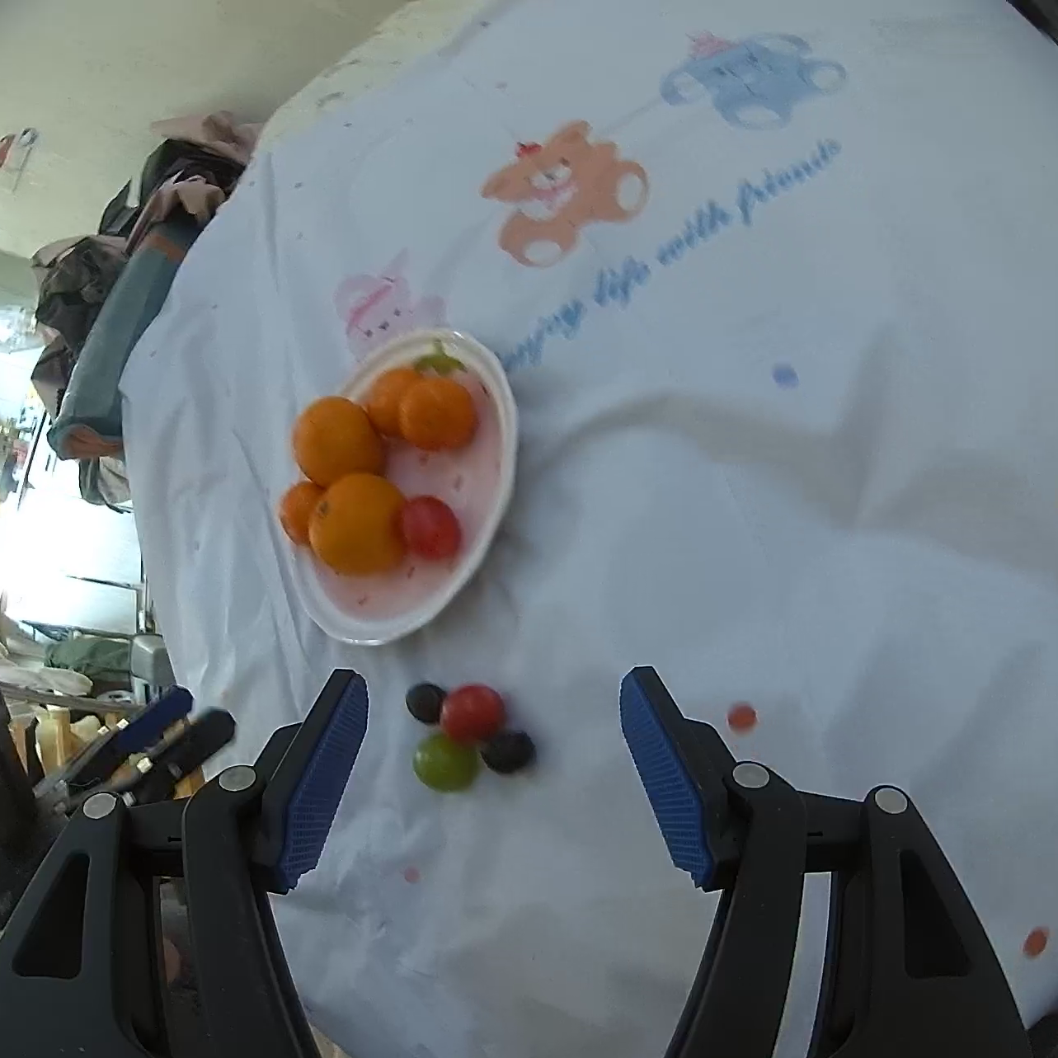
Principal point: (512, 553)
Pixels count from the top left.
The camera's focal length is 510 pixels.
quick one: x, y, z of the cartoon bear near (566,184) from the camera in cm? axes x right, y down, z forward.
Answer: 4.6, -23.4, 26.3
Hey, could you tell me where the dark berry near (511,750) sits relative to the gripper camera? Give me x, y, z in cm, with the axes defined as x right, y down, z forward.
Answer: 0.8, 9.0, 21.4
